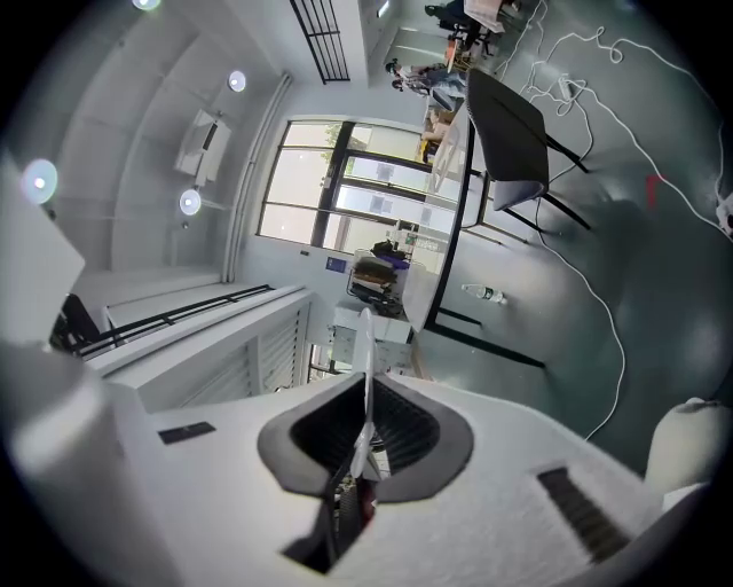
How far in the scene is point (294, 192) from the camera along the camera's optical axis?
13.565 ft

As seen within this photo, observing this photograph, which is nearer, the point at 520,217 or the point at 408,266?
the point at 520,217

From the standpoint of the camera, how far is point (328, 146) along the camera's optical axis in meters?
3.80

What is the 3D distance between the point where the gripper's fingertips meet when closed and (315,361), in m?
5.43

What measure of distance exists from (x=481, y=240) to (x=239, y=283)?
5.39m

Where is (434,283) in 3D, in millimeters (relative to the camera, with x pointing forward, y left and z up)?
(668, -263, 25)

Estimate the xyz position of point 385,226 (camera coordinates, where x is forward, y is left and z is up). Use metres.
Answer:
(4.131, -0.412, 1.571)

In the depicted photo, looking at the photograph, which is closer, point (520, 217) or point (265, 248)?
point (520, 217)

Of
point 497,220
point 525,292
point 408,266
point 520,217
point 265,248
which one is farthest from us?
point 265,248

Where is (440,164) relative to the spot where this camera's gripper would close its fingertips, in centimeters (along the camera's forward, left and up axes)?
(76.6, -44.0, 81.2)

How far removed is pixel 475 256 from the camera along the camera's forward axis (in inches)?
64.65

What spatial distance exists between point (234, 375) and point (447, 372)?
10.099 ft

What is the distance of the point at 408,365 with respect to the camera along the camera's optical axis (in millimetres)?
3897

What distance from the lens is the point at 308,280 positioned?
421.6 cm

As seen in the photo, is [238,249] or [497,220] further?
[238,249]

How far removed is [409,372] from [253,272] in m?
4.74

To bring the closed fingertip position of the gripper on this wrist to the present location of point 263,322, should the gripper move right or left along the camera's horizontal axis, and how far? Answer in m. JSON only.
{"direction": "left", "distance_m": 1.599}

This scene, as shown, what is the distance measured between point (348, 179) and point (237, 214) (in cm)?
304.1

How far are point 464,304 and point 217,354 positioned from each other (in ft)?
9.16

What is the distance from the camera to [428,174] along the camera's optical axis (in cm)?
376.5

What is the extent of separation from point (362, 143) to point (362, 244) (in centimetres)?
270.5

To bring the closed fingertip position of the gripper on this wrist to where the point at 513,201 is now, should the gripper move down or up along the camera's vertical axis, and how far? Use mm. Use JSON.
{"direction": "up", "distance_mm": 453}

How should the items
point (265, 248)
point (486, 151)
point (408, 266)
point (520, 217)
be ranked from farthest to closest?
point (265, 248), point (408, 266), point (520, 217), point (486, 151)

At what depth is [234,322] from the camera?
1.96 meters

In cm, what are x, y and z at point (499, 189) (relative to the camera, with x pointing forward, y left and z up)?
(69.8, -68.0, 52.0)

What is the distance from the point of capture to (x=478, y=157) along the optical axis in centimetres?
147.9

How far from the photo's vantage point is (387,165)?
3.82 m
